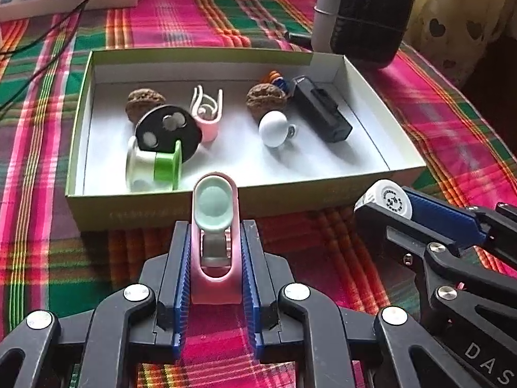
- Would a camera move just long enough to touch the white knob be too short to touch the bottle located at (386, 199)?
- No
- Would shifting the bottle located at (386, 199) a little to the left in the picture bring it closer to the pink clip there?
- Yes
- If the bottle located at (386, 199) were nudged toward the picture's centre line, which way would it travel, right or left?
- Left
- From which side of the photo should a sideways-moving cover start so that the white knob stays visible longer than the white-and-green spool, right or left?
- Left
- If a laser pointer held at the white knob put its dot on the white-and-green spool, in which direction across the image was it shining, right or left?
- Left
- If you slide a sheet of paper down over the printed photo from its top edge, which of the bottle located at (386, 199) or the white knob gets hidden first?
- The white knob
